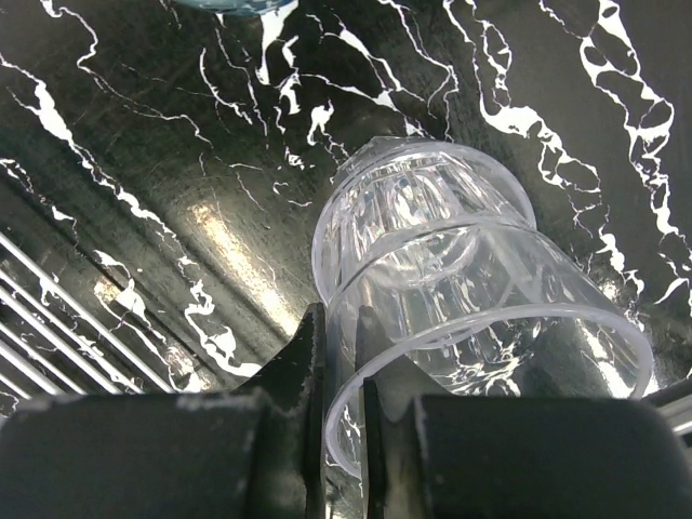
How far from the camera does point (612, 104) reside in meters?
0.223

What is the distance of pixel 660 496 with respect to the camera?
2.9 centimetres

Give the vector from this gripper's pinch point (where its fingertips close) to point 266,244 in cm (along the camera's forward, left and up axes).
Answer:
(9.8, 4.7, 3.1)

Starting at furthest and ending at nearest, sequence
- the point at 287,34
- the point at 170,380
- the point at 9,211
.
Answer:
the point at 170,380, the point at 9,211, the point at 287,34

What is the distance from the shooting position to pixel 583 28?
0.682ft

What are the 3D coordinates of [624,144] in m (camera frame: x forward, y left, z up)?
(0.232, -0.152, 0.066)

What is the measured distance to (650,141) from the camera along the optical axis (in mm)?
232

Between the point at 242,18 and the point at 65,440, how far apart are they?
0.215 meters

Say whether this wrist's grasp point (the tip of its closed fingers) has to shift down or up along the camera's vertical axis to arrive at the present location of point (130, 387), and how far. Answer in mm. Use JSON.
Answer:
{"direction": "down", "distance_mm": 64}

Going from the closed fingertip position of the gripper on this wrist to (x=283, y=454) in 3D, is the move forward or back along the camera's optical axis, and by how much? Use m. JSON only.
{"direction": "back", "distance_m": 0.100}

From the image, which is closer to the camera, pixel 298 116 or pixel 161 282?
pixel 298 116

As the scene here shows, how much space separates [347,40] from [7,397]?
31.4cm

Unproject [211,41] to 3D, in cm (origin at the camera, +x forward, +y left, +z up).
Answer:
(20.3, 6.7, 10.8)

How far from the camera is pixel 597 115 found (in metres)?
0.225

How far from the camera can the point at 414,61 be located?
0.211 metres

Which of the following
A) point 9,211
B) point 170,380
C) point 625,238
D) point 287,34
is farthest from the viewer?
point 170,380

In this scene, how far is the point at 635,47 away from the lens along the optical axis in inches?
8.36

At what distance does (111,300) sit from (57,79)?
0.124m

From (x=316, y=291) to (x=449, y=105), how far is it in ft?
0.424

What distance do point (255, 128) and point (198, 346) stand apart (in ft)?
0.470

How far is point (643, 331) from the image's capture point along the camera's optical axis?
284 millimetres

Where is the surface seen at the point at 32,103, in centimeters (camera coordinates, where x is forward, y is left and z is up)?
(21.1, 16.0, 8.1)

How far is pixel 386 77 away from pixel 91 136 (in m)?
0.156

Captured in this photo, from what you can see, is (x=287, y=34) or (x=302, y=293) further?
(x=302, y=293)

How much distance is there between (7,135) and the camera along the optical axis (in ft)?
0.710

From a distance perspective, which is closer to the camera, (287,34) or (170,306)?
(287,34)

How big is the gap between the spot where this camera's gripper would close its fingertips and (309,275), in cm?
10.9
